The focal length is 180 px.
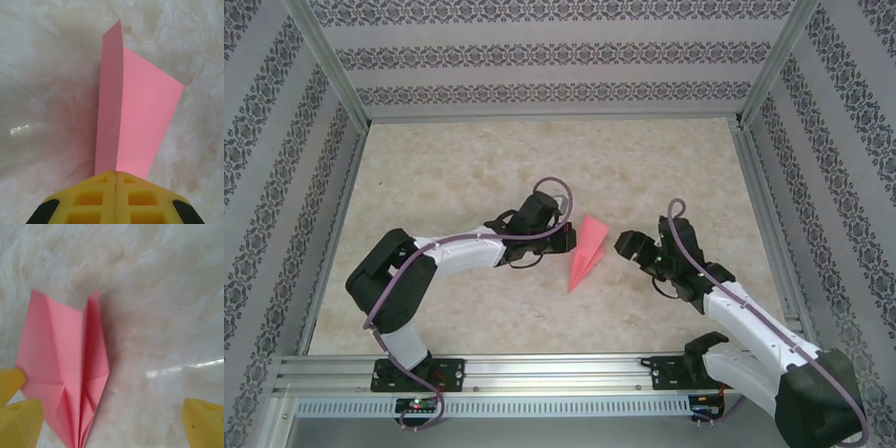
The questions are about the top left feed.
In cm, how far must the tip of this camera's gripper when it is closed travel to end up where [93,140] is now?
7.4

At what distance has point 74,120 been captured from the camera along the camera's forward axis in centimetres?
15.6

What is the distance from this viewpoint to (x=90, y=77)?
0.17m

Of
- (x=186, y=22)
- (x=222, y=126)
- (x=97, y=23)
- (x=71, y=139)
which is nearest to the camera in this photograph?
(x=71, y=139)

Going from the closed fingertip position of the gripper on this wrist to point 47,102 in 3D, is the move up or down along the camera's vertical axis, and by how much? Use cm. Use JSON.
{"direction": "up", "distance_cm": 4.2}

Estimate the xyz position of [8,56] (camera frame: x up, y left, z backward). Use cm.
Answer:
(4.0, 7.4, -13.2)

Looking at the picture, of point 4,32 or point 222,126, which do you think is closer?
point 4,32

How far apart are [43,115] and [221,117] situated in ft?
0.93

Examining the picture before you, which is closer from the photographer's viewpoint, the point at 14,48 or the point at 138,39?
the point at 14,48

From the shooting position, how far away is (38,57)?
14.3 centimetres

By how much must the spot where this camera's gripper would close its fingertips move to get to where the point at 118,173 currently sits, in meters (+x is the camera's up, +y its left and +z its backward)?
(0.006, -0.001, 0.007)

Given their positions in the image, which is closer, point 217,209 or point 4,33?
point 4,33

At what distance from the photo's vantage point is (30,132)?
13.6cm

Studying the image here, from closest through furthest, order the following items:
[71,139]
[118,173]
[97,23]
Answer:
[118,173] < [71,139] < [97,23]

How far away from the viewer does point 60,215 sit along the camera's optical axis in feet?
0.18

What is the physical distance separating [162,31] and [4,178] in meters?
0.23

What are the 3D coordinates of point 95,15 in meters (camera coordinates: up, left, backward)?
(0.093, 0.015, -0.177)

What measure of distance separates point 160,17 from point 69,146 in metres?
0.20

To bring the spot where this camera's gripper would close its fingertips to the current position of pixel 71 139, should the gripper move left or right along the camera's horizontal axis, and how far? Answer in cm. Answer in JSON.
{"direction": "left", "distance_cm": 3.6}

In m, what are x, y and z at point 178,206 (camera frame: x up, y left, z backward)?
(-0.031, -0.022, -0.059)

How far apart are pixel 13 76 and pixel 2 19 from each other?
41 mm

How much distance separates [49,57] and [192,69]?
0.20 m

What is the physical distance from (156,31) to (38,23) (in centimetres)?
14.2

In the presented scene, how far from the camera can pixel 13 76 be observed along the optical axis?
0.13m

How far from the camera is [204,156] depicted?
26.0 centimetres

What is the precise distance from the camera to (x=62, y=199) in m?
0.07

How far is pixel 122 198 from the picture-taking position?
65 millimetres
